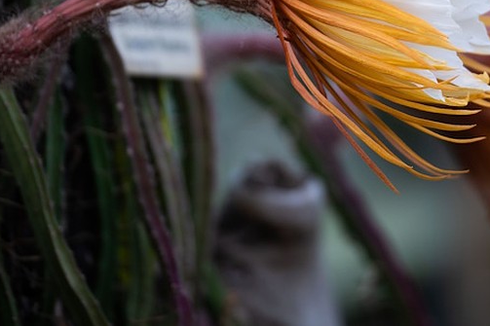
Depth estimate for the white label tag located at (159, 40), please. [inches] Tell me briefly.

Somewhere near 34.1in.

